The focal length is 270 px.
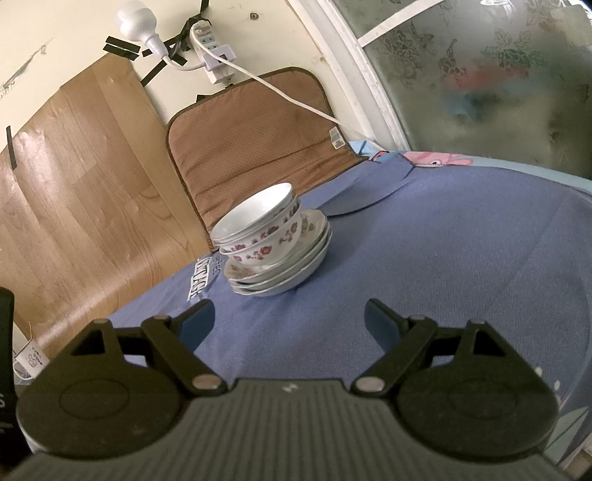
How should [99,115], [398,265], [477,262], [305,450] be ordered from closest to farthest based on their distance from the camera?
[305,450] < [477,262] < [398,265] < [99,115]

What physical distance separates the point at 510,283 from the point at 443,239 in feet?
0.256

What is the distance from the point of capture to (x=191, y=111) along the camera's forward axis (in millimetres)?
535

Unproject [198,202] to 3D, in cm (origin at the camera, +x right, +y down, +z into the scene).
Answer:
(-20.0, -7.6, 59.2)

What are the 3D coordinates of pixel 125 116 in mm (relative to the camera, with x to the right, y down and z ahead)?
(-366, -272, 503)

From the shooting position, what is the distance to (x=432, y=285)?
0.171m

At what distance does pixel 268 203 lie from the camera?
0.953 feet

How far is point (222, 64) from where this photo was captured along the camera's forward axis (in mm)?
500

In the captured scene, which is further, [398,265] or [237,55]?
[237,55]

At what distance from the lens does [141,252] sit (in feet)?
1.949

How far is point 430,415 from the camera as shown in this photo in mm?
42

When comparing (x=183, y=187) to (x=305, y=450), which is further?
(x=183, y=187)

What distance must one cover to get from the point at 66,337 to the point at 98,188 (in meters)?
0.436

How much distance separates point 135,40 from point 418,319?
65.1 centimetres

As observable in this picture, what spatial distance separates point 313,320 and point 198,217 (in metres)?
0.470

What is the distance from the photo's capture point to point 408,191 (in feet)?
0.982

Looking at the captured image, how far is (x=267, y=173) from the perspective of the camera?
23.86 inches
